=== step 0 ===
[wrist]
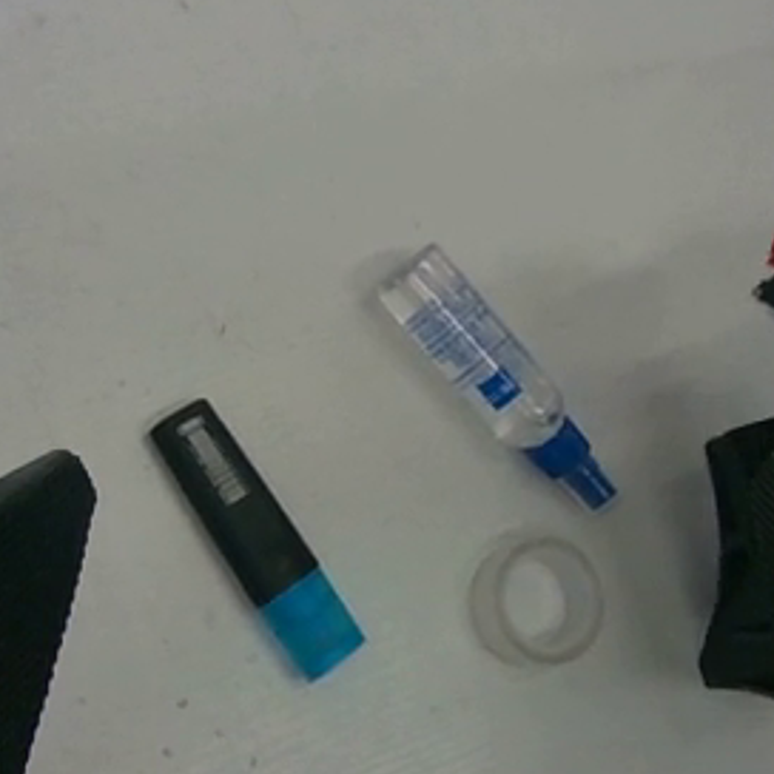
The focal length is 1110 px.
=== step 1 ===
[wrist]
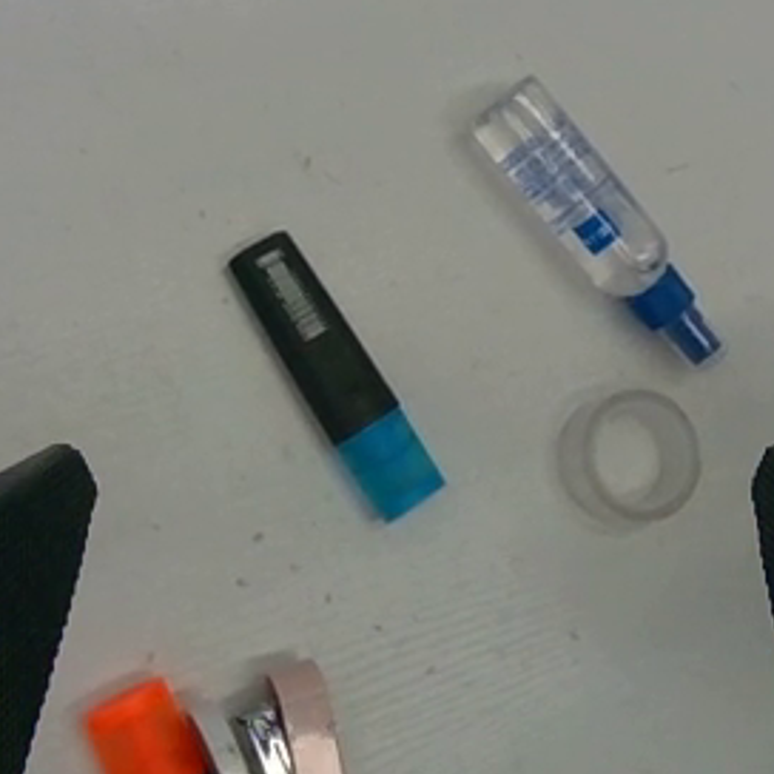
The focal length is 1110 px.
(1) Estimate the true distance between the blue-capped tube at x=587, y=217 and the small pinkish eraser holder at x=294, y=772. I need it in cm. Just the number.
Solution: 22
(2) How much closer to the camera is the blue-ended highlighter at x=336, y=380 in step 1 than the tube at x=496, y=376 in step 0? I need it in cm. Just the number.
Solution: 6
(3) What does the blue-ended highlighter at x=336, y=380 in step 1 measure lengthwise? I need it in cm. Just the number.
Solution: 10
